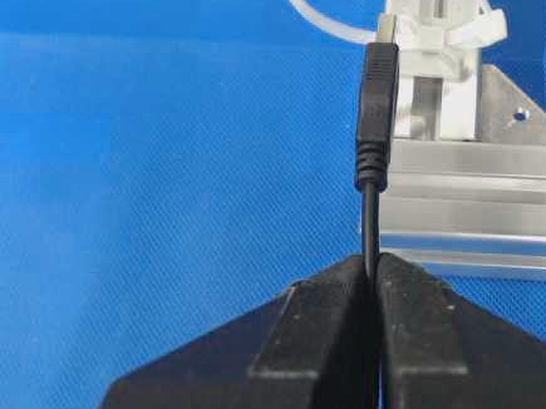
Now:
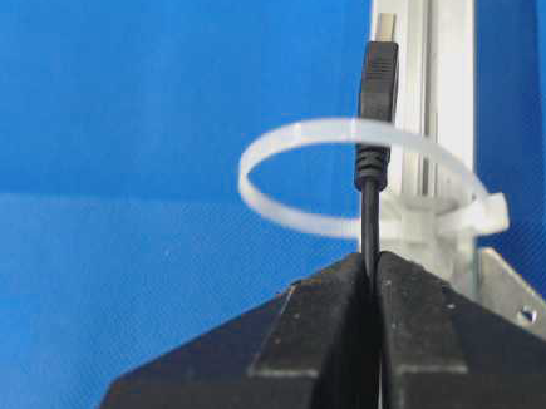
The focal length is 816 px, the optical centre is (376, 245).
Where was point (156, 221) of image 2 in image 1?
[214, 58]
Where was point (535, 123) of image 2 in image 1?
out of view
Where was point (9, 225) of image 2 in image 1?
[92, 60]
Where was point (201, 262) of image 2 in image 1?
[251, 90]
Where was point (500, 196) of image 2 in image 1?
[500, 12]
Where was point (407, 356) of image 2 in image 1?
on the gripper
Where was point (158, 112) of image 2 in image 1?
out of view
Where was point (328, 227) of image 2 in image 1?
[356, 35]
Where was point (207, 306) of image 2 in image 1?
[255, 124]
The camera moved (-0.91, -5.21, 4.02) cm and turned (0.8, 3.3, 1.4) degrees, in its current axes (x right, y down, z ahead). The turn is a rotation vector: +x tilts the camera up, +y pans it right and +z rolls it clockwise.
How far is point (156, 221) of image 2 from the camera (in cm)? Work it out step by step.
Match in image 1: (214, 58)
Lens distortion: small
Without the rotation = (214, 58) rotated by (-0.8, -3.3, -1.4) degrees = (161, 72)
Parallax in y = 72 - 221 = -149 px
Pixels from centre = 72 - 245 = -173 px
Depth = (focal length · move down - pixels from centre · move ahead) / parallax = (816 · (-5.21) - (-173) · 4.02) / (-149) = (-4251.36 - (-695.46)) / (-149) = -3555.9 / (-149) = 23.9 cm
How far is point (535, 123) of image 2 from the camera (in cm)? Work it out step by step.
Match in image 1: out of view, so can't triangulate
Depth by eye ≈ 25.1 cm
